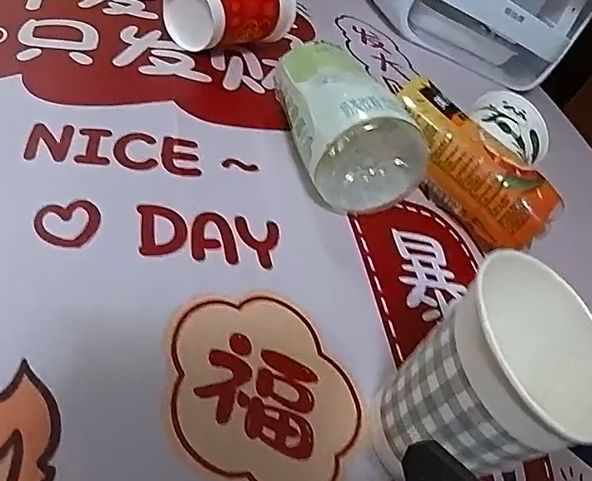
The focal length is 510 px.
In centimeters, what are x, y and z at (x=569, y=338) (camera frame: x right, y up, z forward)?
(10.8, -3.2, 17.9)

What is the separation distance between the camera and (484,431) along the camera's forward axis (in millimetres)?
149

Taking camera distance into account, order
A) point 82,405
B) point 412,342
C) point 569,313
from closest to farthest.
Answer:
point 82,405 < point 569,313 < point 412,342

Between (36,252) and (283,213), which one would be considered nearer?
(36,252)

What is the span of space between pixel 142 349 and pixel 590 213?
0.51 meters

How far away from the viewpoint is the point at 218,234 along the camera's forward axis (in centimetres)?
24.0

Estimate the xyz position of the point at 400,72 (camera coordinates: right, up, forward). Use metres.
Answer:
(0.108, 0.176, 0.501)

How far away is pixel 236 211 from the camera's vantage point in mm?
257

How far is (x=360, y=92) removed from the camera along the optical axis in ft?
0.86

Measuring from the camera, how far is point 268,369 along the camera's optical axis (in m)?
0.20

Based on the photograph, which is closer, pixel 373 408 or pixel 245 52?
pixel 373 408

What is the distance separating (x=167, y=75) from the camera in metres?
0.32

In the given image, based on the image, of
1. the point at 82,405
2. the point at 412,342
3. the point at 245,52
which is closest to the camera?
the point at 82,405

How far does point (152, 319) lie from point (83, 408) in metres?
0.05

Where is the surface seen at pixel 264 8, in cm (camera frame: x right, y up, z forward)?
(-1.8, 17.3, 35.1)

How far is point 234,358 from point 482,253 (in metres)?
0.21

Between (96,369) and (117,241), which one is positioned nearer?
(96,369)

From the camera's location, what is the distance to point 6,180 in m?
0.21

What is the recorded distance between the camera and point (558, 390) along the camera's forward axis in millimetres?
173

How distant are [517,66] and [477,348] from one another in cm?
62.8

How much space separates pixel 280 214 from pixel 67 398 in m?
0.15

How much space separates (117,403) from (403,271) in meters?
0.17

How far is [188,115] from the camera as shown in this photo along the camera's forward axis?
298mm
